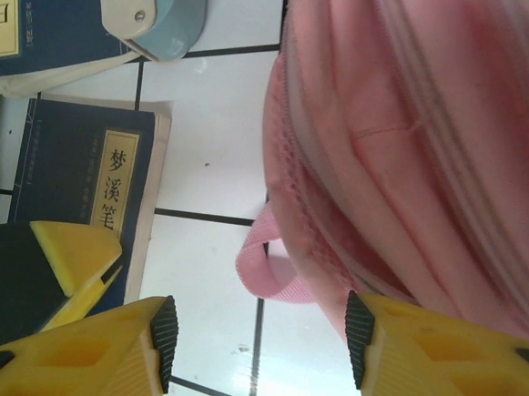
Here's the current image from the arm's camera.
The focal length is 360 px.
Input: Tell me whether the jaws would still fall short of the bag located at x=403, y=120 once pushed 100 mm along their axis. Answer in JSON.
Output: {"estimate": false}
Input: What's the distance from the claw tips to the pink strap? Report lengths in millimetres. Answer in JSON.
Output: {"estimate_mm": 93}
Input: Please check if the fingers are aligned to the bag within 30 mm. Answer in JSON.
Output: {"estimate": false}
